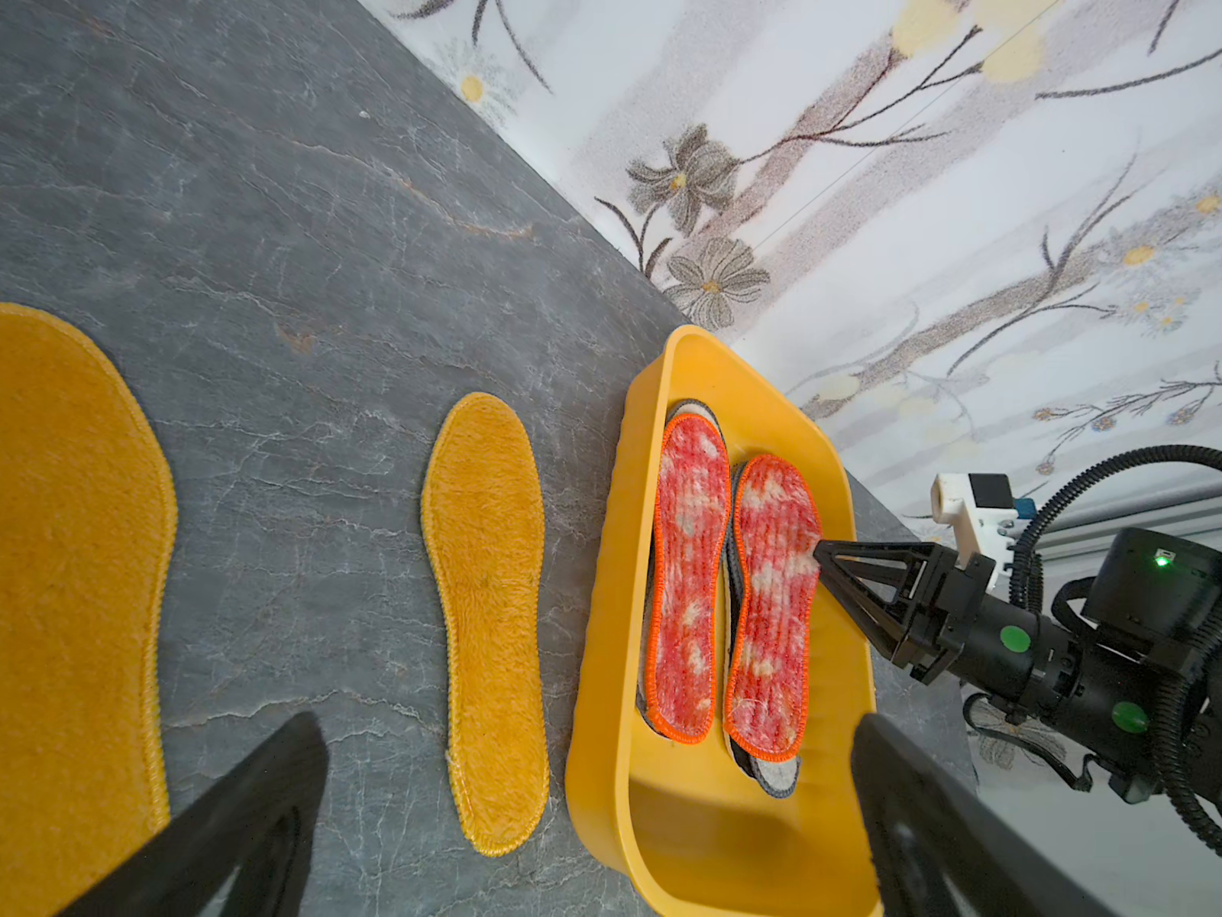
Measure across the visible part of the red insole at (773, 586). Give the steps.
Physical size ≈ 22.8 cm
Opposite edges: (765, 759), (780, 459)
Size in the image = √((780 - 765)² + (759 - 459)²) = 300 px
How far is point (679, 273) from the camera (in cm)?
54.2
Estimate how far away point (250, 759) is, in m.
0.076
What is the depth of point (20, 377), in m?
0.201
